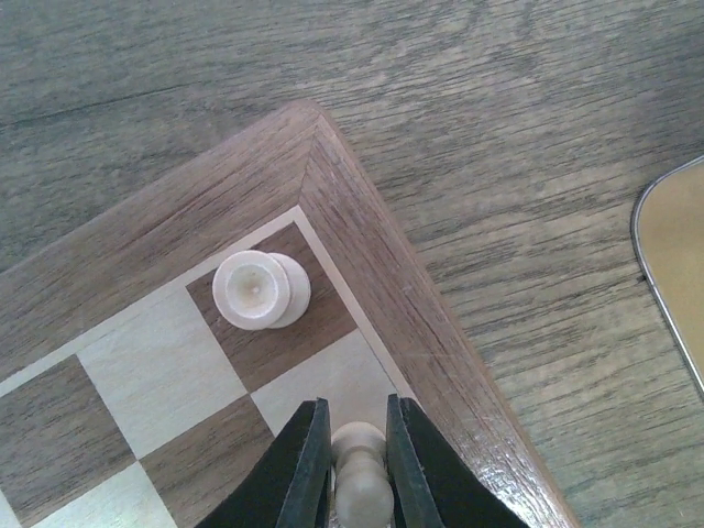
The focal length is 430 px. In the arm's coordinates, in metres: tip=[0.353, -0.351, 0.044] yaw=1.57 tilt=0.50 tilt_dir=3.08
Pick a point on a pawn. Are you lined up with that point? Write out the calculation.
Pawn: at (363, 488)
Where the gripper would land: (359, 424)
Gap right in the picture ~ 0.000 m
Gap up in the picture ~ -0.005 m
Picture right, in the arm's axes = (cos(yaw), sin(yaw)) = (cos(1.57), sin(1.57)) = (0.001, 1.000)
Picture up, in the arm's axes = (-sin(yaw), cos(yaw)) = (-1.000, 0.001)
Move = gap right * picture right + gap up * picture up = 0.000 * (0.001, 1.000) + (-0.005) * (-1.000, 0.001) = (0.005, 0.000) m
Target = tip + move = (0.353, -0.351) + (0.005, 0.000) = (0.358, -0.351) m
Distance to move = sqrt(0.005**2 + 0.000**2) = 0.005 m
Lined up (within 0.02 m)? 0.005 < 0.02, so yes
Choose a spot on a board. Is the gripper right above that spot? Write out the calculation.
Board: at (143, 406)
Where the gripper would land: (359, 424)
Gap right in the picture ~ -0.052 m
Gap up in the picture ~ 0.003 m
Picture right, in the arm's axes = (cos(yaw), sin(yaw)) = (cos(1.57), sin(1.57)) = (0.001, 1.000)
Picture up, in the arm's axes = (-sin(yaw), cos(yaw)) = (-1.000, 0.001)
Move = gap right * picture right + gap up * picture up = -0.052 * (0.001, 1.000) + 0.003 * (-1.000, 0.001) = (-0.003, -0.052) m
Target = tip + move = (0.353, -0.351) + (-0.003, -0.052) = (0.350, -0.403) m
Distance to move = sqrt((-0.003)**2 + (-0.052)**2) = 0.052 m
Lined up (within 0.02 m)? 0.052 >= 0.02, so no
